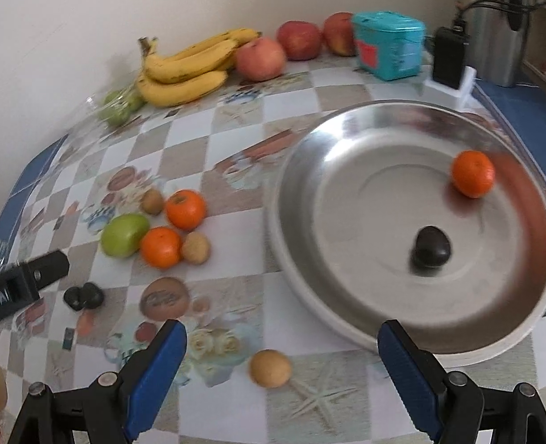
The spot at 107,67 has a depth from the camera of 44.0 cm.
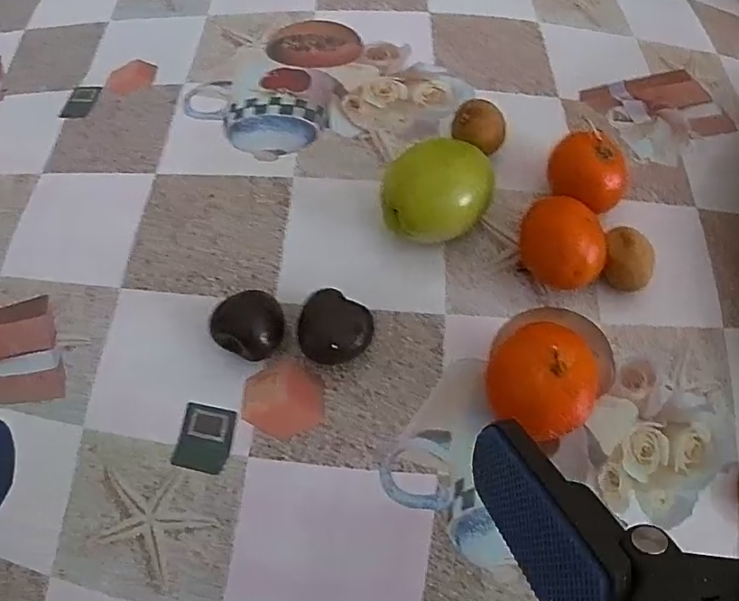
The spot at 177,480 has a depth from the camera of 18.3 cm.
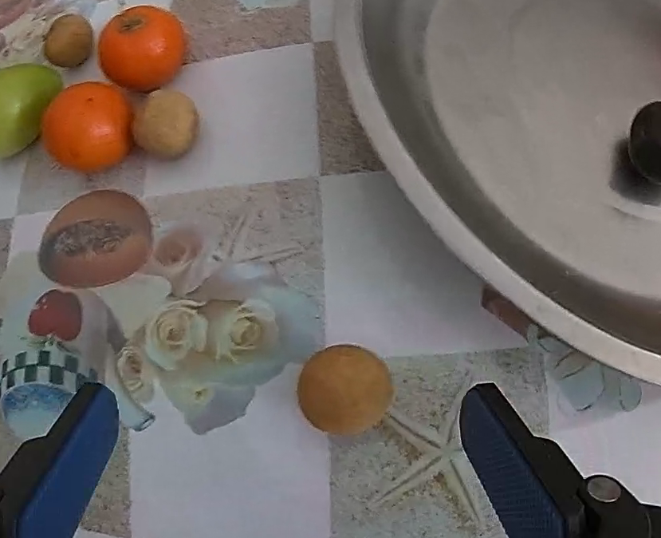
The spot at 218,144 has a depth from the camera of 17.3 cm.
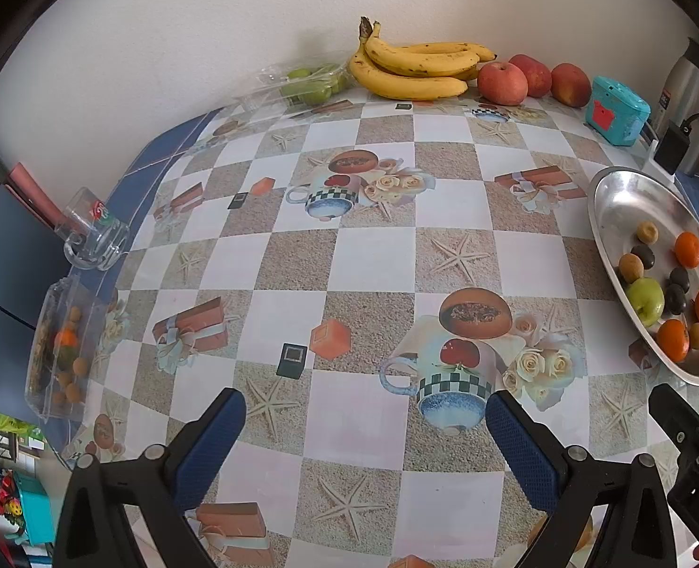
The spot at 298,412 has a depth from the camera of 18.2 cm.
